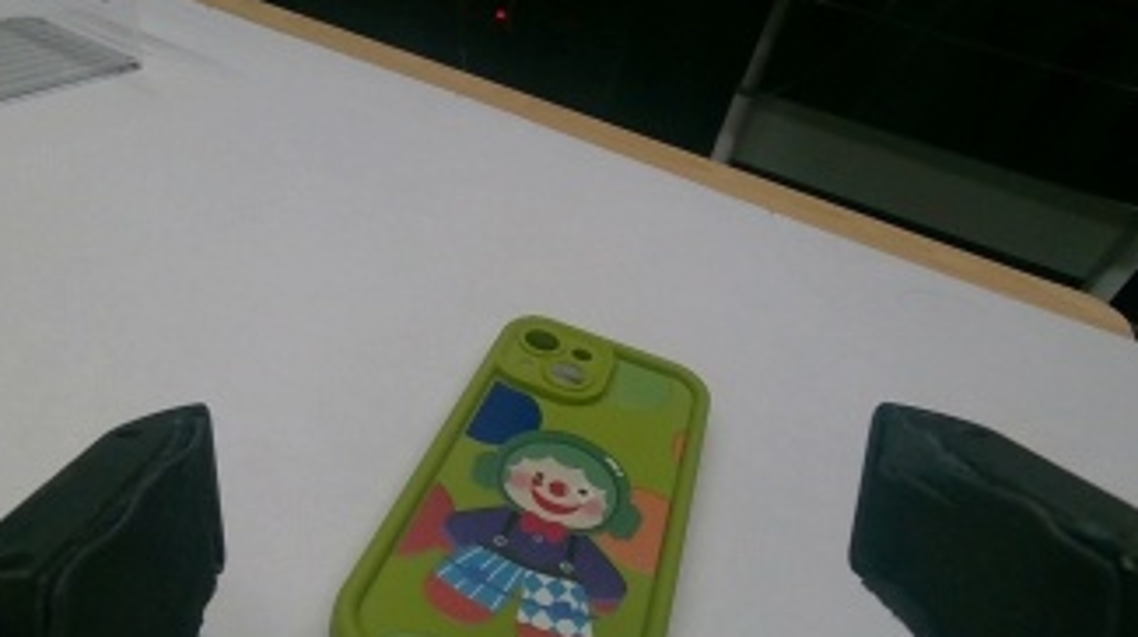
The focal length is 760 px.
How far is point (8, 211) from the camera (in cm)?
29.3
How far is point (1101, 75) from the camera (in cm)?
137.5
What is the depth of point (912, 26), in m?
1.467
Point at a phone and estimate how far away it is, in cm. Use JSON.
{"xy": [509, 593], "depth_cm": 18.4}
